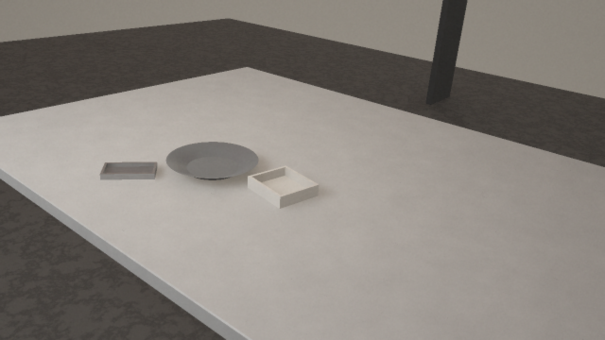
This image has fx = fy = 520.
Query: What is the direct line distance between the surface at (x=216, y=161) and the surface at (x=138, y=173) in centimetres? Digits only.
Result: 17.5
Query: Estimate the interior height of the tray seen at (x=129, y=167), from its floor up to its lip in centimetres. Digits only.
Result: 0.8
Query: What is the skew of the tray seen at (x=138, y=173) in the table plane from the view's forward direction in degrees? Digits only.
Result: 79
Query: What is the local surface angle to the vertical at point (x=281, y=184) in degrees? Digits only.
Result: 90
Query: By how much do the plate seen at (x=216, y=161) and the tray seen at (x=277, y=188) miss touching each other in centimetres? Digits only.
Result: 1.9
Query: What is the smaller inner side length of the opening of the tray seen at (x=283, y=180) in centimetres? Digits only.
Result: 8.6
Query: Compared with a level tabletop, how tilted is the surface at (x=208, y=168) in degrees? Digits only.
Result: 0
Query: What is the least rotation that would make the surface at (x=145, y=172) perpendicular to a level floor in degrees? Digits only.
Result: 85
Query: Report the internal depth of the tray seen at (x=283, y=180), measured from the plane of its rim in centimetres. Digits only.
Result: 2.0
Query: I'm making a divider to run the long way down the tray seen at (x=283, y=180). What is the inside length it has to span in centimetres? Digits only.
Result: 9.6
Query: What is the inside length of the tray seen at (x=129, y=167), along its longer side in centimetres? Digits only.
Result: 9.6
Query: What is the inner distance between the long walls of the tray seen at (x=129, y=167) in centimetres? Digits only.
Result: 4.9
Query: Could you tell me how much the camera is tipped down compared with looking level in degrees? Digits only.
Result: 25
